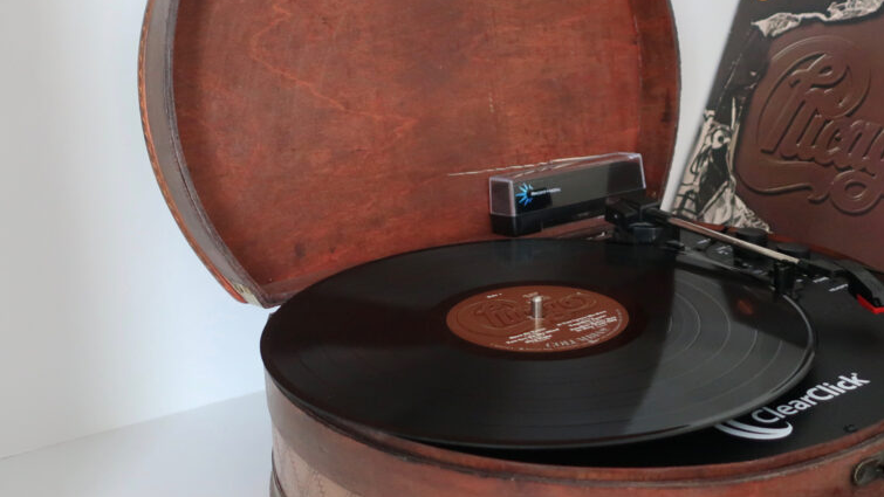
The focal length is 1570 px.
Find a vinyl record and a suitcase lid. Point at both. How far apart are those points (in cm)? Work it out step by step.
Vinyl record: pixel (526, 360), depth: about 84.0 cm
Suitcase lid: pixel (393, 30), depth: about 101.4 cm
Difference across the image: about 21.7 cm
Depth difference = 101.4 - 84.0 = 17.4 cm
Straight-line distance = sqrt(difference across the image^2 + depth difference^2) = sqrt(21.7^2 + 17.4^2) = 27.8 cm
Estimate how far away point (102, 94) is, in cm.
97.6
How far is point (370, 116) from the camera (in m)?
1.012
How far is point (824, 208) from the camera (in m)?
1.142
